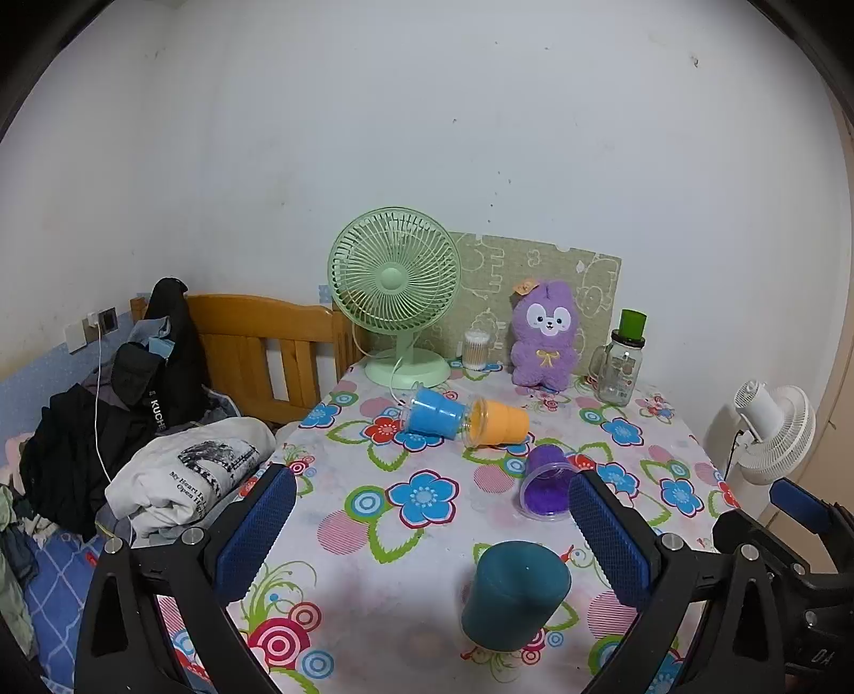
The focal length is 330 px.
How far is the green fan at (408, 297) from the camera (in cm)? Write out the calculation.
True size ≈ 20.2 cm
Edge pixels: (334, 297), (453, 297)
Size in pixels = 453 - 334 = 119 px
Depth = focal length * true size / size in pixels = 330 * 20.2 / 119 = 56.0 cm
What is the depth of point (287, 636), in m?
0.193
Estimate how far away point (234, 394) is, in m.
0.894
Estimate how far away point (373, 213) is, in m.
0.464
